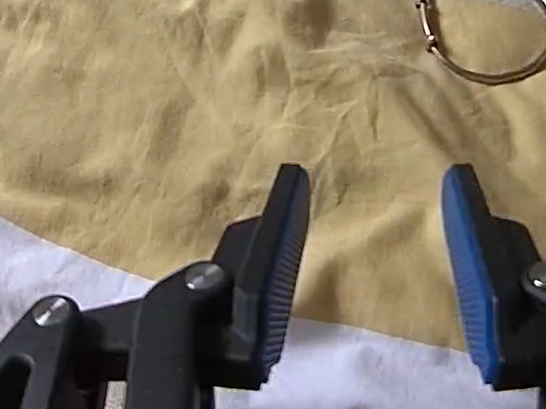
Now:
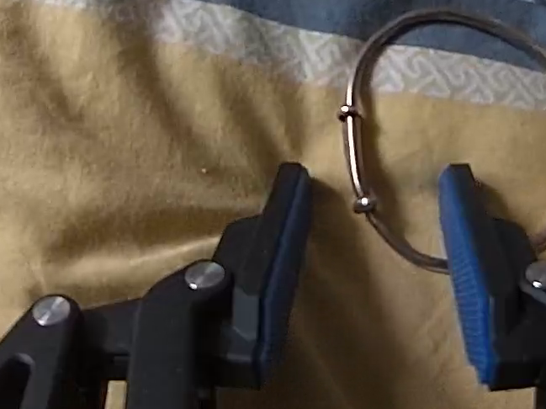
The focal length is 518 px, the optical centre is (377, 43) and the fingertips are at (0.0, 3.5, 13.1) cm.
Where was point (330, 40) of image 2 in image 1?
out of view
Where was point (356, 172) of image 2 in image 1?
[426, 26]
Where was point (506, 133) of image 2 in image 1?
[504, 15]
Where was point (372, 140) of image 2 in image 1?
[433, 15]
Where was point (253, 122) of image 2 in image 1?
[370, 3]
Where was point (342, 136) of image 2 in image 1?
[418, 12]
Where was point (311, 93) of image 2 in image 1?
out of view
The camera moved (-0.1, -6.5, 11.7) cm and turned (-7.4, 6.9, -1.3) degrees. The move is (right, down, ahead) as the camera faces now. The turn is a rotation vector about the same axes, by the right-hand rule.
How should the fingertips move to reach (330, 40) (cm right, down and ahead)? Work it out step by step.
Same point in image 1: out of view, so can't triangulate
Depth ≈ 12.5 cm
Right of the camera = (x - centre x) · depth / focal length = (330 - 377) · 12.5 / 518 = -1.1 cm
Down from the camera = (y - centre y) · depth / focal length = (40 - 43) · 12.5 / 518 = -0.1 cm
From the fingertips = (right, down, depth) - fingertips = (-1.1, -0.1, 12.5) - (0.0, 3.5, 13.1) = (-1.1, -3.6, -0.6) cm
Would the fingertips close on that exact spot? no
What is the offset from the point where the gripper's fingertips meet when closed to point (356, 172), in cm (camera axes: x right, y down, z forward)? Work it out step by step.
Same point in image 1: (426, 26)
Lens distortion: small
With the camera's turn undone = (426, 26) rotated by (7.4, -6.9, 1.3) degrees = (365, -41)
Shift in y = -41 - 172 = -213 px
Pixels from centre = -41 - 43 = -84 px
Depth = (focal length · move down - pixels from centre · move ahead) / shift = (518 · (-6.5) - (-84) · 11.7) / (-213) = (-3367 - (-982.8)) / (-213) = -2384.2 / (-213) = 11.2 cm
Right of the camera = (x - centre x) · depth / focal length = (356 - 377) · 11.2 / 518 = -0.5 cm
Down from the camera = (y - centre y) · depth / focal length = (172 - 43) · 11.2 / 518 = 2.8 cm
From the fingertips = (right, down, depth) - fingertips = (-0.5, 2.8, 11.2) - (0.0, 3.5, 13.1) = (-0.5, -0.7, -1.9) cm
Would the fingertips close on that exact spot? maybe
